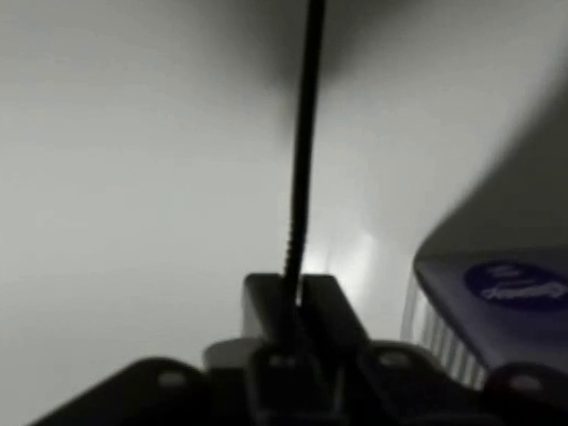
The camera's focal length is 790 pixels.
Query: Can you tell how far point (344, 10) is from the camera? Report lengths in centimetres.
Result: 21.4
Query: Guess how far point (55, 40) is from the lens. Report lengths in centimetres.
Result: 19.6
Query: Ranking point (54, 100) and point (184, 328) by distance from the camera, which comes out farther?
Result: point (184, 328)
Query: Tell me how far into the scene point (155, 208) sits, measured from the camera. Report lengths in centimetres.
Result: 22.3
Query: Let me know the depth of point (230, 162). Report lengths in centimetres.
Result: 22.3
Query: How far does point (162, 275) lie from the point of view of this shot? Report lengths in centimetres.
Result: 23.3
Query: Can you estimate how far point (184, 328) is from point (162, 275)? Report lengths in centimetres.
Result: 2.0
